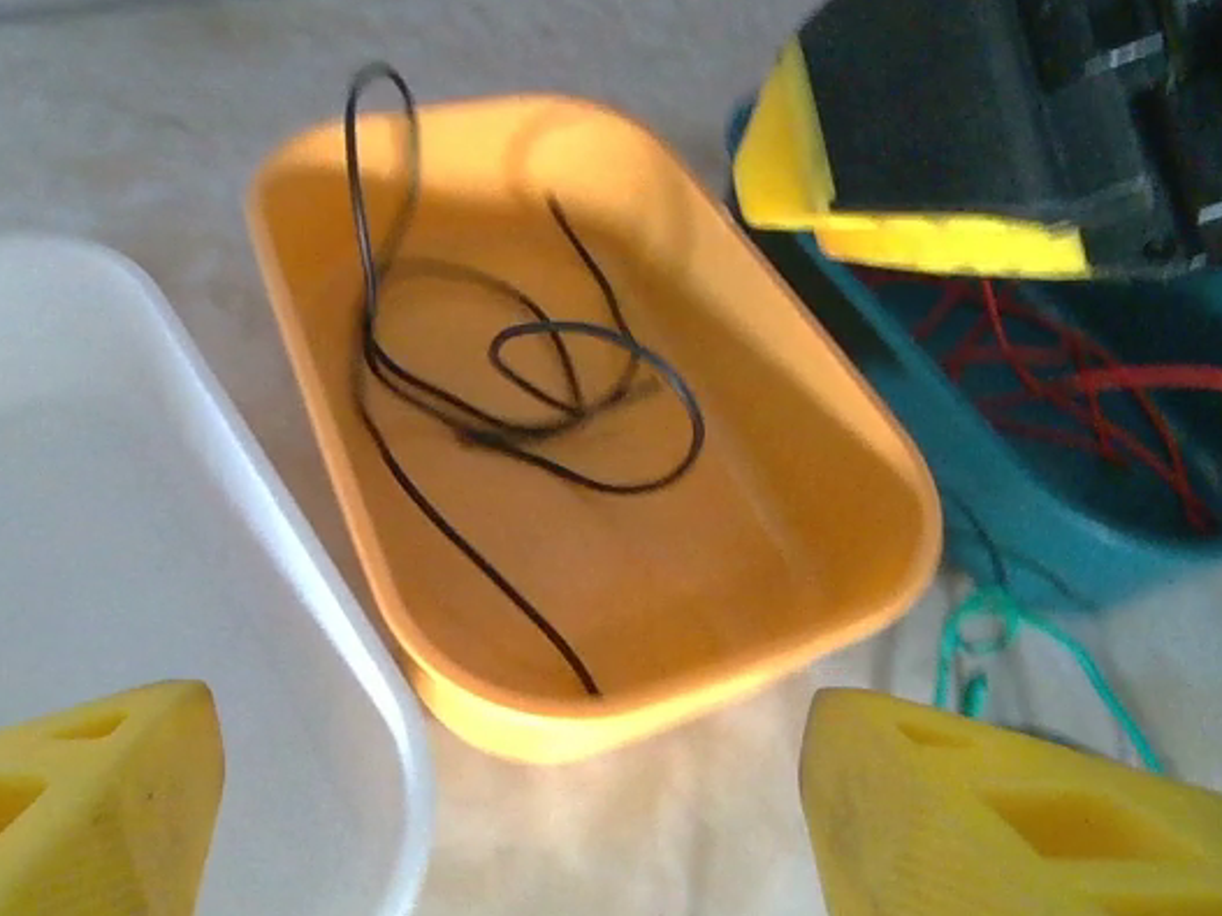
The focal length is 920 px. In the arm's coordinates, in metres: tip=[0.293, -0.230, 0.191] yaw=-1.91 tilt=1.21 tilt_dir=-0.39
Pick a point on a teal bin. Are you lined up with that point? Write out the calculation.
Teal bin: at (1100, 543)
Going straight down, the gripper lands: below the image
Gap right in the image ≈ 0.183 m
Gap up in the image ≈ 0.108 m
Image right, in the arm's axes = (cos(yaw), sin(yaw)) = (cos(-1.91), sin(-1.91)) = (-0.333, -0.943)
Image up, in the arm's axes = (-sin(yaw), cos(yaw)) = (0.943, -0.333)
Move = gap right * image right + gap up * image up = 0.183 * (-0.333, -0.943) + 0.108 * (0.943, -0.333) = (0.041, -0.209) m
Target = tip + move = (0.293, -0.230) + (0.041, -0.209) = (0.334, -0.439) m
Distance to move = sqrt(0.041^2 + (-0.209)^2) = 0.213 m
Lined up (within 0.02 m)? 0.213 >= 0.02, so no
